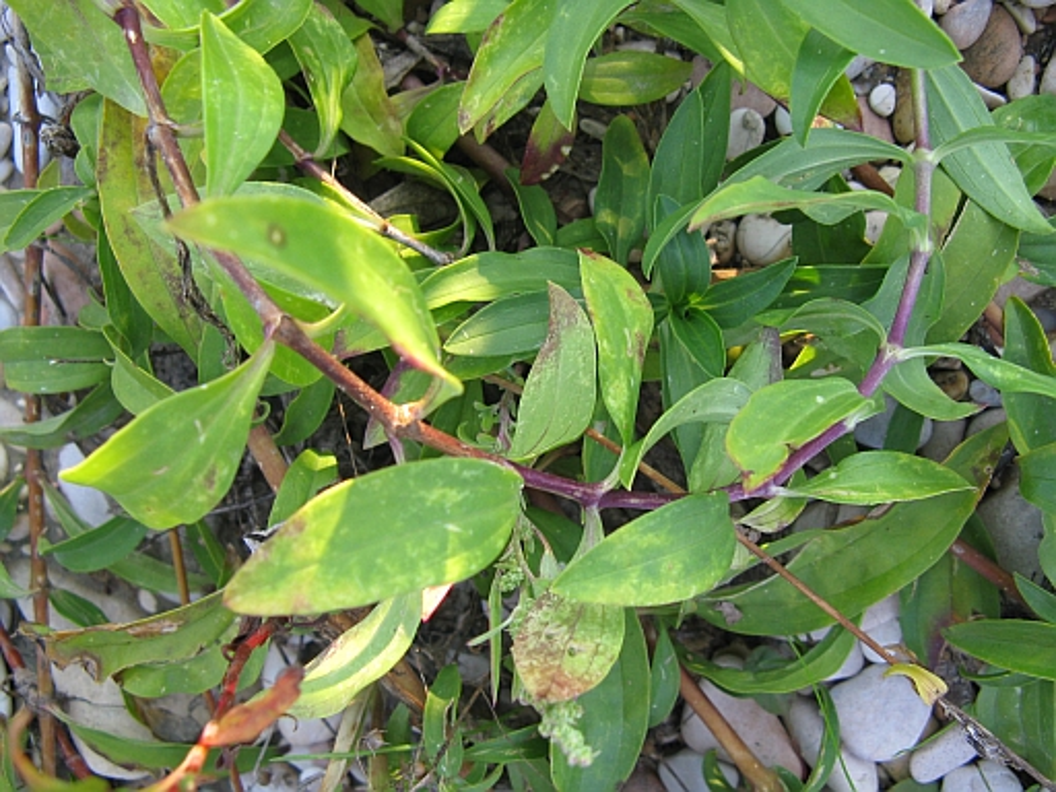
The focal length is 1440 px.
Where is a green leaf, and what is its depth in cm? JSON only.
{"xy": [859, 555], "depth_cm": 28.7}
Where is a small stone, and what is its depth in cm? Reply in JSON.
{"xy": [745, 727], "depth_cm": 31.8}
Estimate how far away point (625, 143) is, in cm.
29.0
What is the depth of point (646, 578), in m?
0.234
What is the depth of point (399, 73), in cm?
30.7
